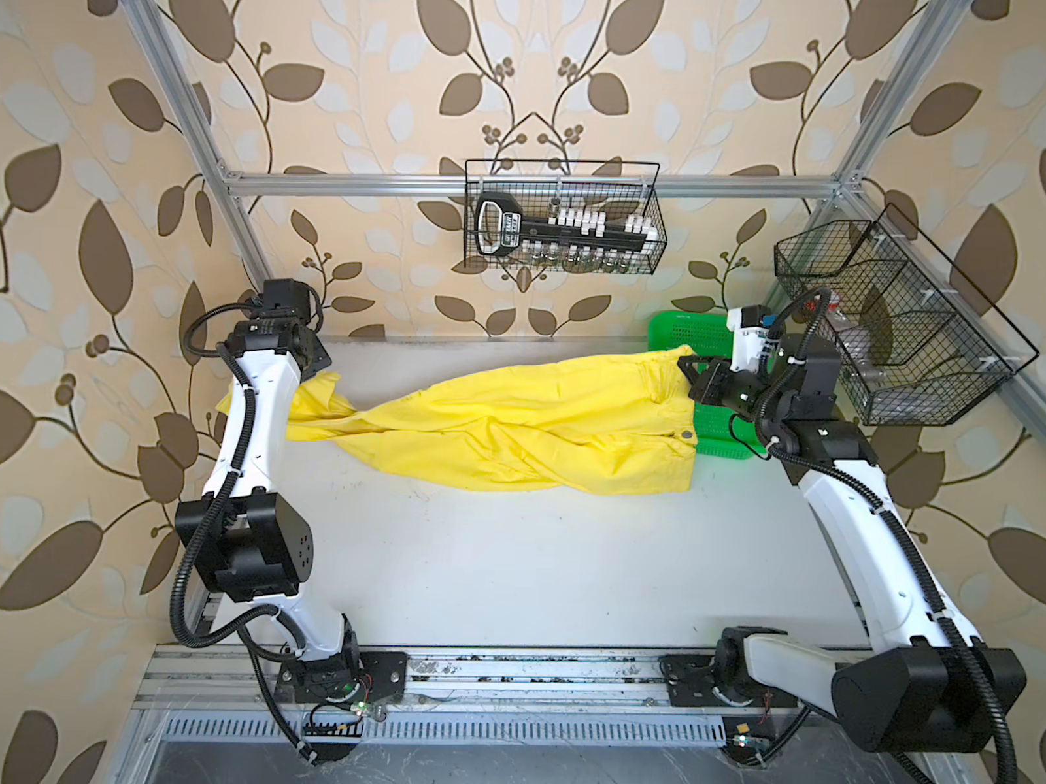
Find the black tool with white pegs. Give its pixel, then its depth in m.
(502, 227), 0.857 m
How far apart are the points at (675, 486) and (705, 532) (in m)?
0.121
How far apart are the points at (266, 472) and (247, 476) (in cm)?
1.7
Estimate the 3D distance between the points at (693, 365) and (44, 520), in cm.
90.1
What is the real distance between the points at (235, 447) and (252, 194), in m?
0.709
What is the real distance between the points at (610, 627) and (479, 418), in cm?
44.9
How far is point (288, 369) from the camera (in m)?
0.556
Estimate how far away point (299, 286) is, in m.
0.663
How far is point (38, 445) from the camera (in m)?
0.583
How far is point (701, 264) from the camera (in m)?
1.092
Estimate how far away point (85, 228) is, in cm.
64.6
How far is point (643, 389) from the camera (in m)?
0.825
